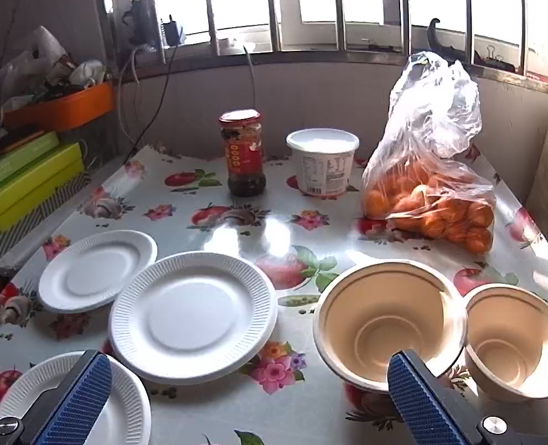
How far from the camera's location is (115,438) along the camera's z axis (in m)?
0.218

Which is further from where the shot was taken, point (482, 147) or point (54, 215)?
point (482, 147)

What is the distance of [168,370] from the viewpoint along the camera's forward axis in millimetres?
274

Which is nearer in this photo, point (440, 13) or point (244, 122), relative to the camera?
point (244, 122)

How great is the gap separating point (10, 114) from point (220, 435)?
0.848 meters

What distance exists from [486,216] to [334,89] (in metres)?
0.423

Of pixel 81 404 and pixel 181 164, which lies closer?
pixel 81 404

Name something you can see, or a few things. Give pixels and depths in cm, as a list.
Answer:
- sauce jar (244, 154): 53.1 cm
- white tub (323, 162): 51.4 cm

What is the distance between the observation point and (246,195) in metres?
0.570

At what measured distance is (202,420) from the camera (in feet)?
0.785

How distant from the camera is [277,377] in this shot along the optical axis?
10.83 inches

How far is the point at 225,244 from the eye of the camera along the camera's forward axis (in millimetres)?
451

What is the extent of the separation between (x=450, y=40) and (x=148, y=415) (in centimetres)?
85.3

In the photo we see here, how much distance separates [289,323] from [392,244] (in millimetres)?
191

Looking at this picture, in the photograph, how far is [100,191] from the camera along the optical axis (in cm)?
56.8

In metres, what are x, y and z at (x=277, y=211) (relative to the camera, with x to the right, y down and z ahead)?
(0.005, -0.017, 0.523)

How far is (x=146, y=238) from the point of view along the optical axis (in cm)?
45.1

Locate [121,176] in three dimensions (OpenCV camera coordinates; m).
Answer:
(-0.298, -0.096, 0.620)
